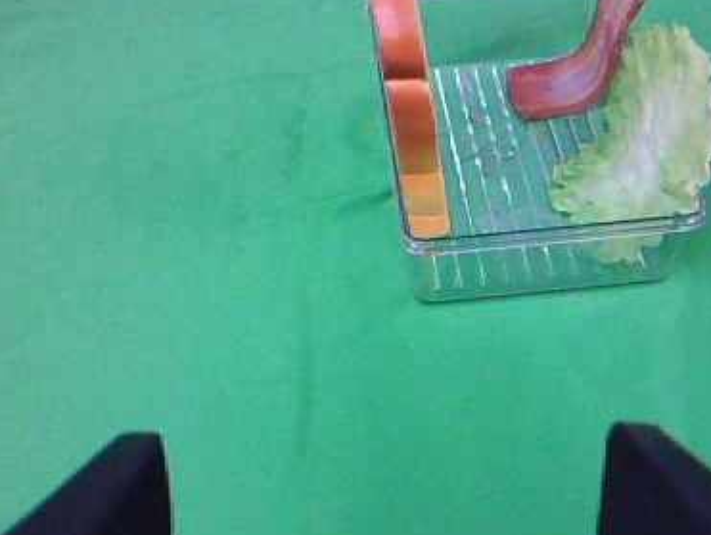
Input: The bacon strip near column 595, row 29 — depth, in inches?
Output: Approximately 20.3 inches.
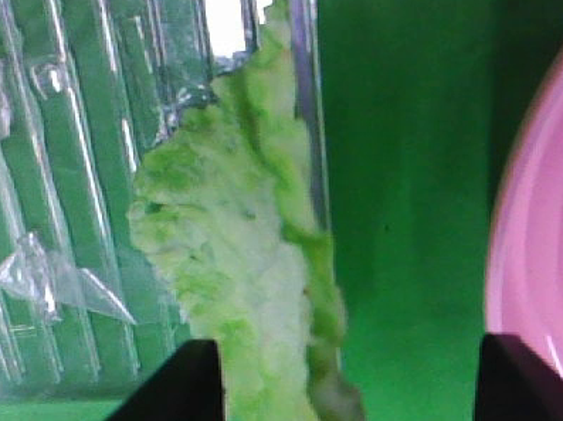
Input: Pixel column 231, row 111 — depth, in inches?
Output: Approximately 6.5 inches.
